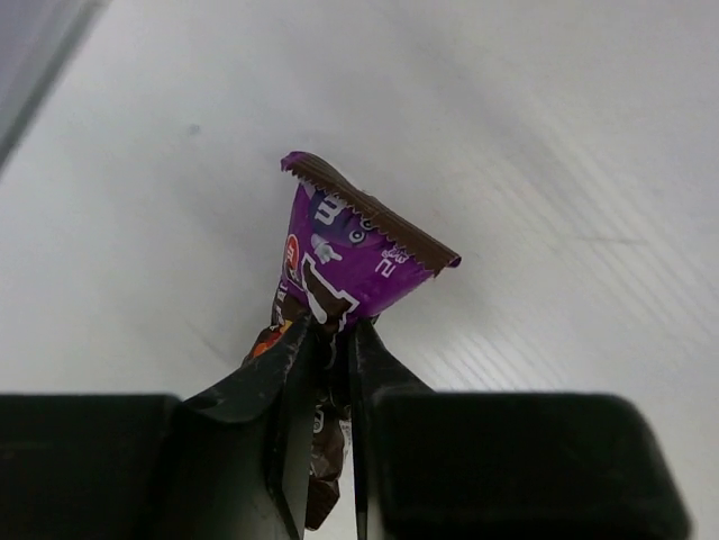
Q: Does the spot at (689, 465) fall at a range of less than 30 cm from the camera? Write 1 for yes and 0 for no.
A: 1
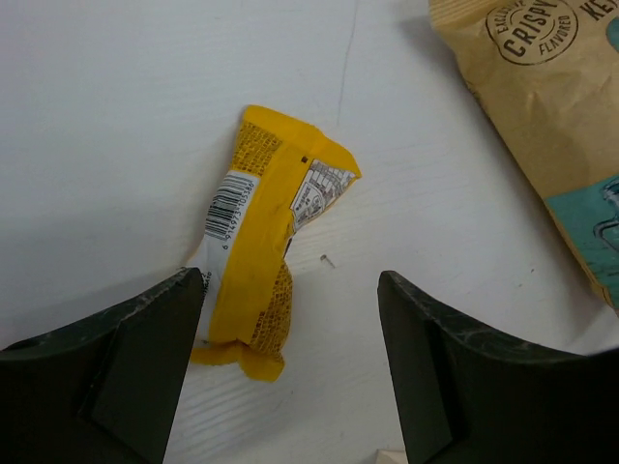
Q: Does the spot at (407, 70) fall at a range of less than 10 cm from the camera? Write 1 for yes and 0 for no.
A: 0
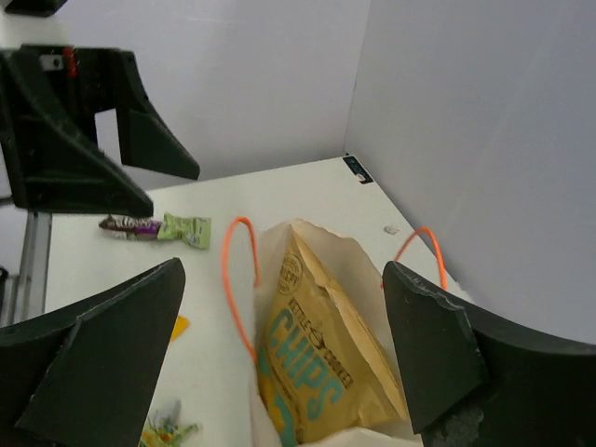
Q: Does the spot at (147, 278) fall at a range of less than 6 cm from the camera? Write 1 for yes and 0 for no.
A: 0
